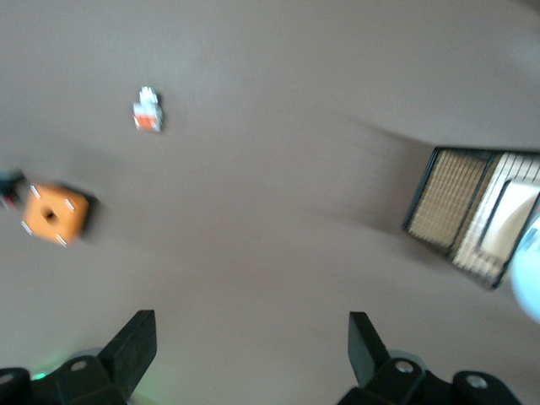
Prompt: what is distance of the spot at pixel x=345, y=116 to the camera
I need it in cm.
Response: Roughly 55.6 cm.

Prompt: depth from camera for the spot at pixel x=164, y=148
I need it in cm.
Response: It's roughly 57.1 cm from the lens.

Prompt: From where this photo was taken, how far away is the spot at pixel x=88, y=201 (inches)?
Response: The depth is 23.3 in.

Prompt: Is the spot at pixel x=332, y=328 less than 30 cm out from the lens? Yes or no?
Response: no

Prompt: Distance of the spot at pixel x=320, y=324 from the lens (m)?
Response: About 0.636 m from the camera.

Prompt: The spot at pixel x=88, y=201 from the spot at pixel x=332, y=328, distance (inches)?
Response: Looks like 20.5 in.

